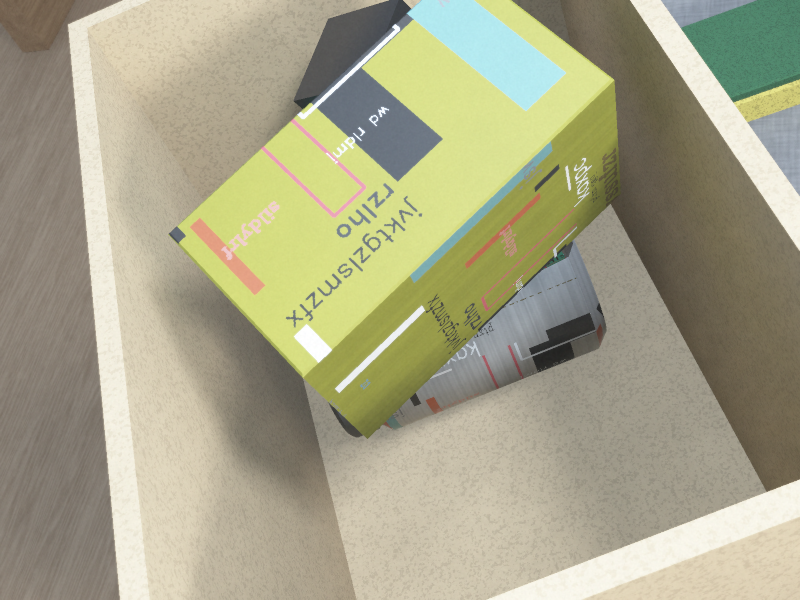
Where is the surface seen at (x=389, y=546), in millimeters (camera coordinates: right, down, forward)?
(-5, 113, 514)

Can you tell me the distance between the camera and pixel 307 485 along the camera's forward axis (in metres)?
0.499

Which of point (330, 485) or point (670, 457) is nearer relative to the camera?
point (670, 457)

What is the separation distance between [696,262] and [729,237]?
0.233 ft

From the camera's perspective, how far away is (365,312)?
1.036ft

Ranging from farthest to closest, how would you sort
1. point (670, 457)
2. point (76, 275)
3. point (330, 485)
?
point (76, 275) → point (330, 485) → point (670, 457)

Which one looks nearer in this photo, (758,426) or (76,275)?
(758,426)

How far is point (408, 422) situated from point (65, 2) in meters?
1.785

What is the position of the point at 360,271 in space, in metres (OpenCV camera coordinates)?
(-0.011, -0.008, 0.321)

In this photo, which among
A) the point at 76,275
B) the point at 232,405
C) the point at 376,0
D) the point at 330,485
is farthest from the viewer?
the point at 76,275

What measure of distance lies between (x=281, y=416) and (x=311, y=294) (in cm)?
19.2

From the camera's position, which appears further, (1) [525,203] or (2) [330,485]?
(2) [330,485]

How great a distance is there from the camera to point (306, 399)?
57.4cm

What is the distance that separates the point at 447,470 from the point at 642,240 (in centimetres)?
14.4

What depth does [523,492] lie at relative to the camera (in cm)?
51.0

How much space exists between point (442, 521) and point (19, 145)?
1574 millimetres

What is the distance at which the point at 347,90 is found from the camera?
13.46 inches

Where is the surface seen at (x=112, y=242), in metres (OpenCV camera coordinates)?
(-0.094, -0.019, 0.366)

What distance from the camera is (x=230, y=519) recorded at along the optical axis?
0.371m

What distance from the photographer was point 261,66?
47.7 centimetres

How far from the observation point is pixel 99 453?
4.744 ft

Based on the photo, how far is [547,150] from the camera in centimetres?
32.6

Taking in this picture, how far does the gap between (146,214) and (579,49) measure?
204mm
